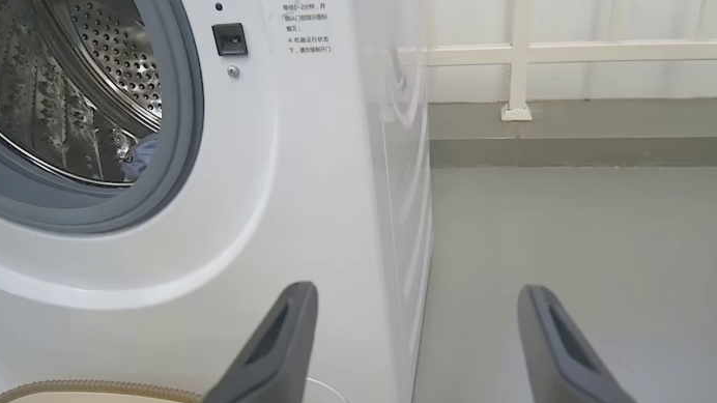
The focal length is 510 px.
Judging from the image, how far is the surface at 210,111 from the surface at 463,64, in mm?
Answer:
My estimate is 789mm.
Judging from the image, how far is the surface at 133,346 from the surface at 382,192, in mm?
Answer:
My estimate is 321mm.
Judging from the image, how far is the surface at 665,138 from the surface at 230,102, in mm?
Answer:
My estimate is 943mm.
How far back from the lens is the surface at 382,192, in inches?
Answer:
Around 16in.
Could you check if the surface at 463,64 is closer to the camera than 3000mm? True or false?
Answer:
true
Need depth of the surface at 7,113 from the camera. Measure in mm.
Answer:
Looks like 565mm.
